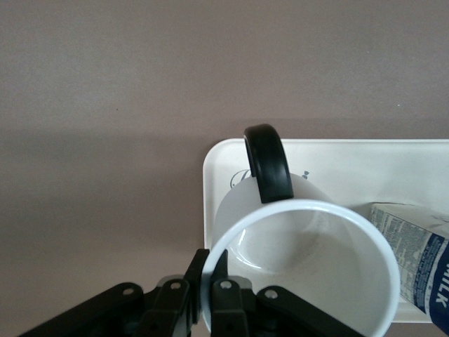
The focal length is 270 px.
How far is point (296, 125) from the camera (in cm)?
29.3
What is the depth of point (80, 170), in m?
0.309
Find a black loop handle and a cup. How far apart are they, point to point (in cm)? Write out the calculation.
Black loop handle: at (267, 163), depth ≈ 12.7 cm
Cup: at (302, 274), depth ≈ 19.7 cm
Offset in the image plane ≈ 8.7 cm
Depth offset = 19.7 - 12.7 = 7.0 cm
Total distance = √(offset in the image plane² + depth offset²) = √(8.7² + 7.0²) = 11.2 cm
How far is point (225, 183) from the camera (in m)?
0.304
